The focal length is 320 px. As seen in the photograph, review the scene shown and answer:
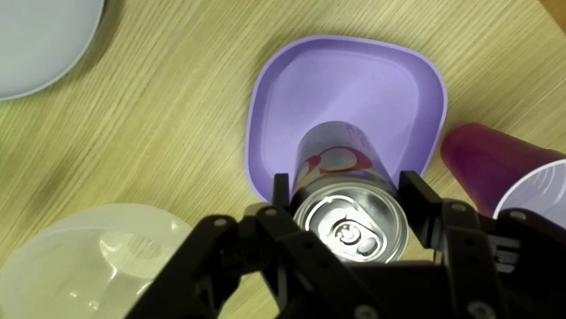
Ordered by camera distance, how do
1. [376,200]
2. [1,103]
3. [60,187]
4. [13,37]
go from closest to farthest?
[376,200] < [13,37] < [1,103] < [60,187]

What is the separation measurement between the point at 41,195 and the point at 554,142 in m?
0.56

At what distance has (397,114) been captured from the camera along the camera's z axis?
328 millimetres

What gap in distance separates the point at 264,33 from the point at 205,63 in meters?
0.06

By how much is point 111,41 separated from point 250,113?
0.14m

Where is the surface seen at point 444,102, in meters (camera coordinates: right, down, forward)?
(0.143, -0.052, 0.292)

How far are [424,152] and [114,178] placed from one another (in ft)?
1.06

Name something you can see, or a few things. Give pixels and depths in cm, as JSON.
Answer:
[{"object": "maroon cup", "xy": [491, 164], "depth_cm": 27.0}, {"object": "purple plate", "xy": [341, 83], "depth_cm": 31.3}]

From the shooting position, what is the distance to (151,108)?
0.32 m

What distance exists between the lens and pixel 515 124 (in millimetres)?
344

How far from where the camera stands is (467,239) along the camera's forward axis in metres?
0.10

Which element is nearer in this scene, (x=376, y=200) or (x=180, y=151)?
(x=376, y=200)

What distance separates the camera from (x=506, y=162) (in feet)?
0.85

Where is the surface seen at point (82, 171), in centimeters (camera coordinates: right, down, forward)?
(-21.5, 1.2, 34.3)

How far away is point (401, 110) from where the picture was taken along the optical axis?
0.33 meters

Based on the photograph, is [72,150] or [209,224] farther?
[72,150]

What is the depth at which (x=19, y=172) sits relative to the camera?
13.37 inches

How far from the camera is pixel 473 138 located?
1.031 feet
